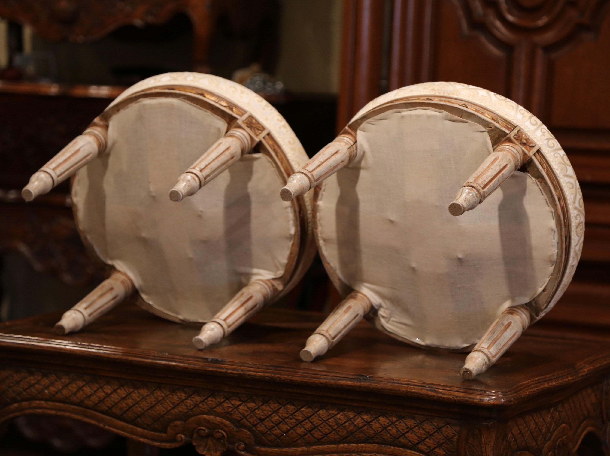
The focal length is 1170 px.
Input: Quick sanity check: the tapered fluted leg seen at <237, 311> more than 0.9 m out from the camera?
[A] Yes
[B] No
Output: A
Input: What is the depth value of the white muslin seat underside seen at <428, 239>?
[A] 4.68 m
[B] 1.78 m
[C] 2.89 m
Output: B
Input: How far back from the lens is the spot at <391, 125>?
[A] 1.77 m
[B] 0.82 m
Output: A
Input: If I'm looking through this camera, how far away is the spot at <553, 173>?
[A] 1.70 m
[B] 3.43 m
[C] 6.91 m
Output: A
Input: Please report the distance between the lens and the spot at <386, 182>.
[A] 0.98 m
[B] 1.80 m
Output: B
